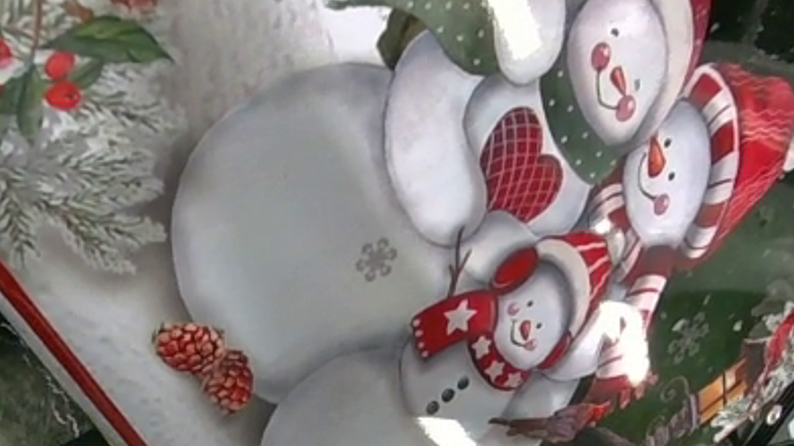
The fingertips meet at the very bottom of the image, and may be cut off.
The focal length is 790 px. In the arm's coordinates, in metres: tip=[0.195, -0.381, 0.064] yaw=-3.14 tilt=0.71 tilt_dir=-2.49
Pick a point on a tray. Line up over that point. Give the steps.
Tray: at (359, 207)
Spot straight below the gripper: (359, 440)
Gap right in the image ~ -0.009 m
Gap up in the image ~ 0.051 m
Image right, in the arm's axes = (cos(yaw), sin(yaw)) = (cos(-3.14), sin(-3.14)) = (-1.000, -0.002)
Image up, in the arm's axes = (-sin(yaw), cos(yaw)) = (0.002, -1.000)
Move = gap right * image right + gap up * image up = -0.009 * (-1.000, -0.002) + 0.051 * (0.002, -1.000) = (0.009, -0.051) m
Target = tip + move = (0.195, -0.381) + (0.009, -0.051) = (0.204, -0.432) m
Distance to move = sqrt(0.009**2 + (-0.051)**2) = 0.052 m
Already lined up (within 0.02 m)? 0.052 >= 0.02, so no
